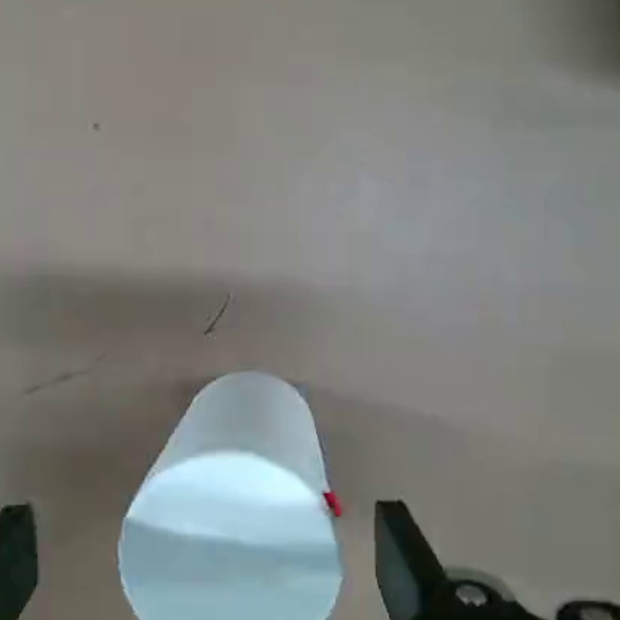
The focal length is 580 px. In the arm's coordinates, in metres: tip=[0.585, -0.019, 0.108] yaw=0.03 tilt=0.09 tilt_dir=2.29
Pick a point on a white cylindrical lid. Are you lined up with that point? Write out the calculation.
White cylindrical lid: at (237, 540)
Where the gripper would land: (210, 507)
Gap right in the image ≈ 0.009 m
Gap up in the image ≈ -0.004 m
Image right, in the arm's axes = (cos(yaw), sin(yaw)) = (cos(0.03), sin(0.03)) = (1.000, 0.030)
Image up, in the arm's axes = (-sin(yaw), cos(yaw)) = (-0.030, 1.000)
Move = gap right × image right + gap up × image up = 0.009 × (1.000, 0.030) + (-0.004) × (-0.030, 1.000) = (0.009, -0.004) m
Goal = tip + move = (0.585, -0.019) + (0.009, -0.004) = (0.594, -0.023) m
Distance to move = √(0.009² + (-0.004)²) = 0.010 m
Lined up (within 0.02 m)? 0.010 < 0.02, so yes
